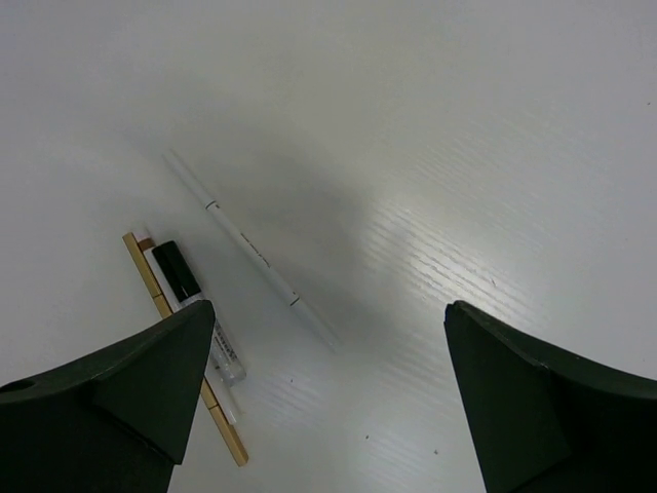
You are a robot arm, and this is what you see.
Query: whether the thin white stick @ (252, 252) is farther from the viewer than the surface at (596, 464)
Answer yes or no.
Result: yes
